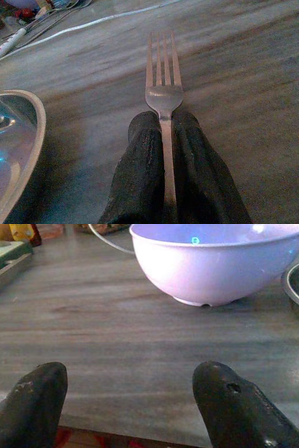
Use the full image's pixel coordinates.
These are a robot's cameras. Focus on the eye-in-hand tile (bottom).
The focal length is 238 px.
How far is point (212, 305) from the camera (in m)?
0.203
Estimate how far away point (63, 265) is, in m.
0.333
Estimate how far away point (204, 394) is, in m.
0.091
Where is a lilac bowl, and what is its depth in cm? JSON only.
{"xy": [207, 263], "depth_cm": 15.5}
